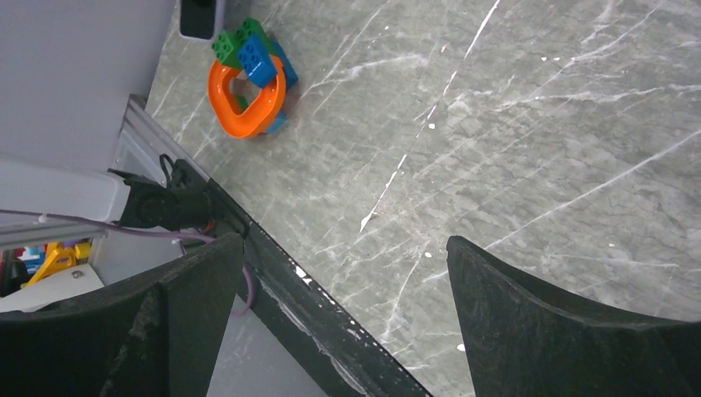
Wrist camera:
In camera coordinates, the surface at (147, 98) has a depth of 28.3 in.
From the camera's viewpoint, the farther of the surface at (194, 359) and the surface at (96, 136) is the surface at (96, 136).
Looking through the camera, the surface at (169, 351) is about 3.6 in away.
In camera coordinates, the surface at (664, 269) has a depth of 11.7 in.
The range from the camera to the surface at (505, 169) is 14.0 in.
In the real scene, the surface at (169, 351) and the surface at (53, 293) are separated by 34.9 in, point to point.
